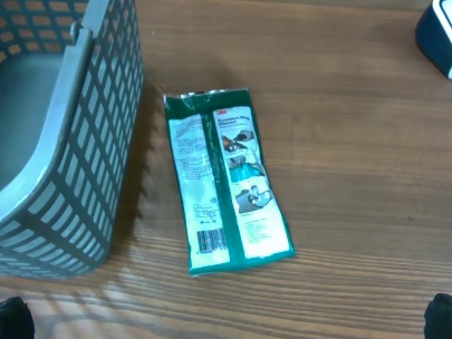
end effector tip to the packet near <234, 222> distance (inches) = 15.3
measured fingertip distance to the white barcode label near <210, 238> (inches) = 14.9
